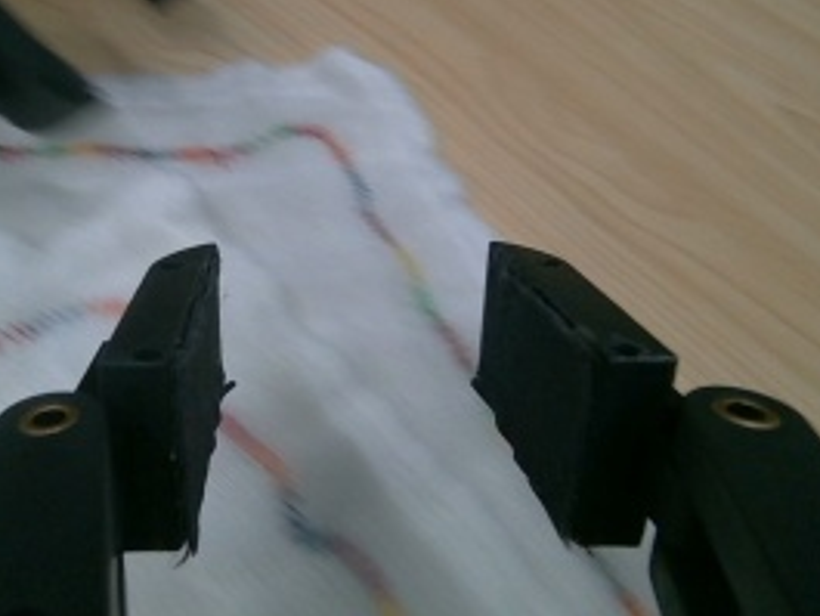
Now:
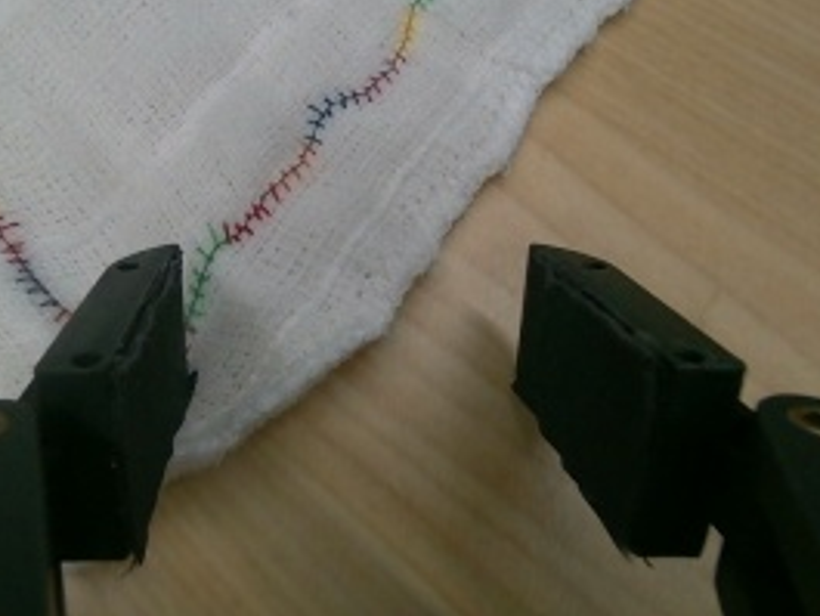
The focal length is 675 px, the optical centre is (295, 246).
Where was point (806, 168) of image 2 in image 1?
out of view
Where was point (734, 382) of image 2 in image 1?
on the gripper
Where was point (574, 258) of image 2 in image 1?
on the gripper
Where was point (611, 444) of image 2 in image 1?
on the gripper
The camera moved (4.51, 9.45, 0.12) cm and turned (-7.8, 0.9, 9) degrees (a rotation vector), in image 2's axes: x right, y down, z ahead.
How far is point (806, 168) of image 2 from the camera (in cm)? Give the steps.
Same point in image 1: out of view, so can't triangulate
Estimated depth ≈ 12.5 cm
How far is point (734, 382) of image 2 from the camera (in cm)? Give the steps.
Same point in image 1: it moves with the camera, so can't triangulate
Estimated depth ≈ 6.2 cm
